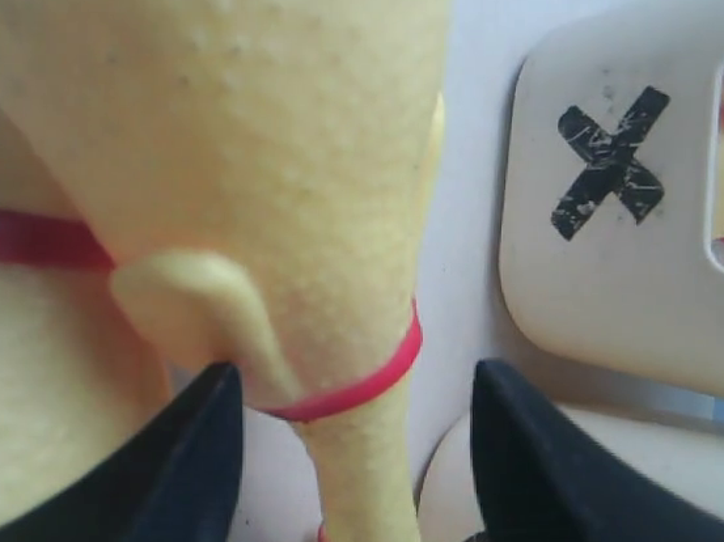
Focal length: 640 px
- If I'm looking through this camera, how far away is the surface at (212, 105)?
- 3.4 inches
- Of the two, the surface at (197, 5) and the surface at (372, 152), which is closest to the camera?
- the surface at (197, 5)
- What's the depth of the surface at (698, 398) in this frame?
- 16.5 inches
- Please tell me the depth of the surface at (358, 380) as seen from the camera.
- 5.4 inches
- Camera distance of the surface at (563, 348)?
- 11.0 inches
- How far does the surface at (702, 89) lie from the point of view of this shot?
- 8.7 inches
